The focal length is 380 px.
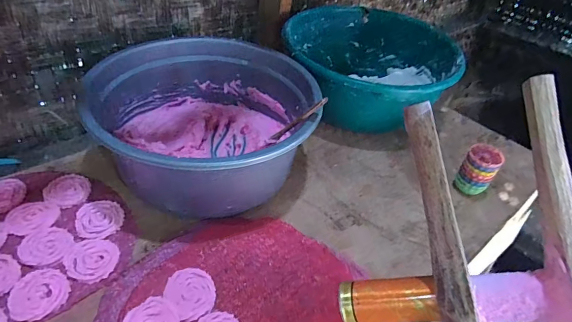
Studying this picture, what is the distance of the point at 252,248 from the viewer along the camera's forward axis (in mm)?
630

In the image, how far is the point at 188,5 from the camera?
3.103ft

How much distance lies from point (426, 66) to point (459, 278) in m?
0.891

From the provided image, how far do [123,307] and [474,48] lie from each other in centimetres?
195.8

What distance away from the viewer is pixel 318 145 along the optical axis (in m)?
0.876

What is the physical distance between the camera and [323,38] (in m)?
1.100

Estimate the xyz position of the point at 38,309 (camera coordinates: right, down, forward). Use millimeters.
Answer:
(-339, 203, 518)

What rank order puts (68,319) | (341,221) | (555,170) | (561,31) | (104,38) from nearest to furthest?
(555,170) < (68,319) < (341,221) < (104,38) < (561,31)

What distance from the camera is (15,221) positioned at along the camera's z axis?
2.033 ft

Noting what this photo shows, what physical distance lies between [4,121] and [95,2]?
0.325 metres

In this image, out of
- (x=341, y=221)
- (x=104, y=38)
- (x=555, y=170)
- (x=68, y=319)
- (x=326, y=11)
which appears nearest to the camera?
(x=555, y=170)

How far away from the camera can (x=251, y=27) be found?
1.084 metres

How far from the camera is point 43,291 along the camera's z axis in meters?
0.535

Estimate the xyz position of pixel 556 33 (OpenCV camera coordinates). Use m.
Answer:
(1.250, -0.591, 1.751)

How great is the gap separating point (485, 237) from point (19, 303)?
0.754 meters

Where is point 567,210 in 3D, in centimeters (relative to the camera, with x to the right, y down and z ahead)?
(18.1, 3.2, 24.2)

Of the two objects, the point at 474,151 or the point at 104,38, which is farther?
the point at 104,38

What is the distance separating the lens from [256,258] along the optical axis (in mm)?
617

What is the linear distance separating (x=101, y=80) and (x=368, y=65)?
0.769 metres

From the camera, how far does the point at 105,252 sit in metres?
0.589

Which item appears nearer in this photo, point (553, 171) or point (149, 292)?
point (553, 171)

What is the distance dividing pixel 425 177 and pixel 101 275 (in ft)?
1.644

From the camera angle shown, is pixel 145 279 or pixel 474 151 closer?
pixel 145 279
